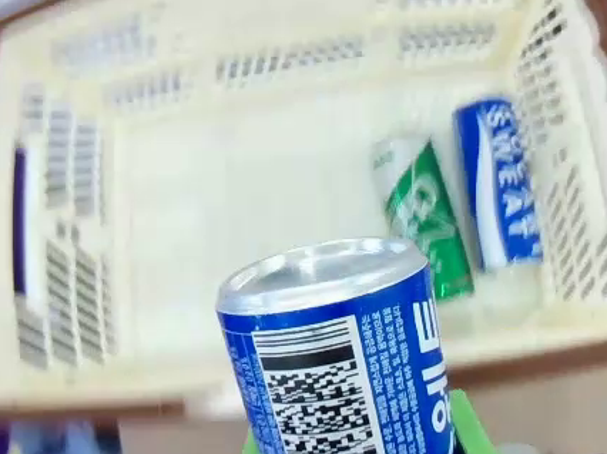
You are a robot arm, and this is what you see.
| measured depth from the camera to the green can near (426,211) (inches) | 14.6 |
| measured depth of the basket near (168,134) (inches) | 18.8 |
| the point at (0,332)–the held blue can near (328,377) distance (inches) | 10.5 |
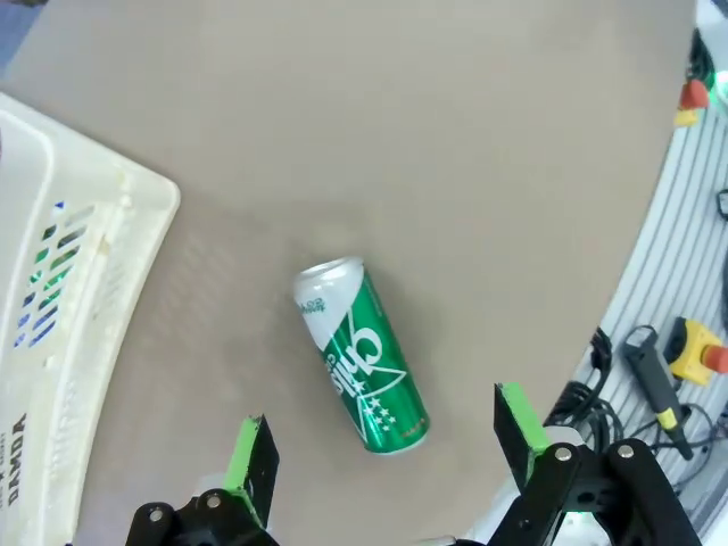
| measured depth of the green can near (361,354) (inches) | 10.0 |
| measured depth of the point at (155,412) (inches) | 11.5 |
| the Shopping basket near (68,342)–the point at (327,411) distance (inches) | 7.6 |
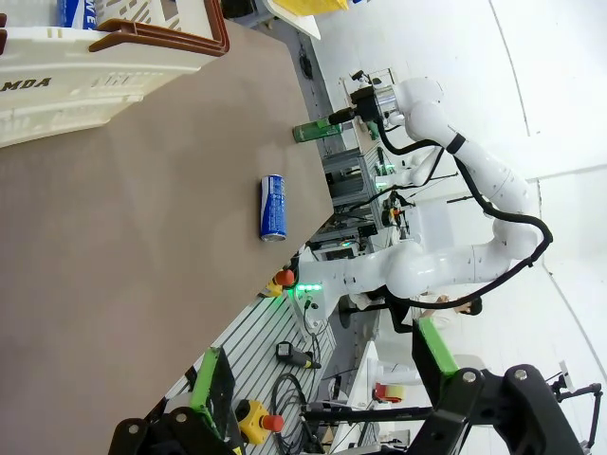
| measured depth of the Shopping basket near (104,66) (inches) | 8.2 |
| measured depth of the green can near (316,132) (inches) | 36.7 |
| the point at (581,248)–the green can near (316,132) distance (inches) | 172.6 |
